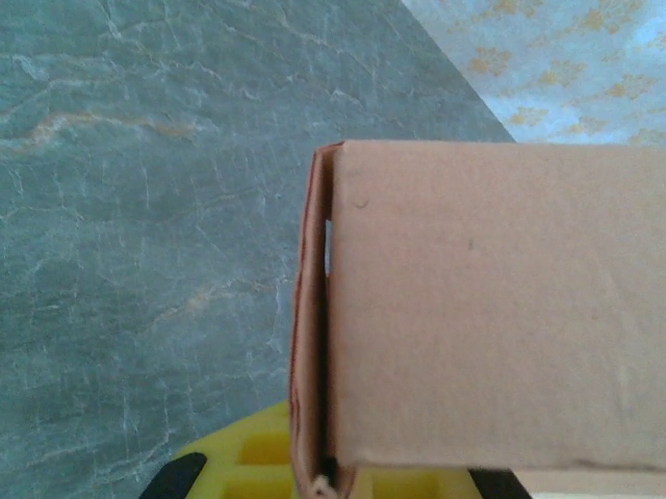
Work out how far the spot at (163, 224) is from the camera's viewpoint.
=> 22.7 cm.
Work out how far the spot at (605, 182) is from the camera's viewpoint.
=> 5.0 cm.
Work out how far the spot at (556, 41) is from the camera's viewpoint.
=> 45.7 cm.
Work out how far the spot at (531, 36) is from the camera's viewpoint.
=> 45.4 cm.
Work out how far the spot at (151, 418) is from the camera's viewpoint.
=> 21.6 cm.
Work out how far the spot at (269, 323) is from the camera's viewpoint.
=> 27.7 cm.
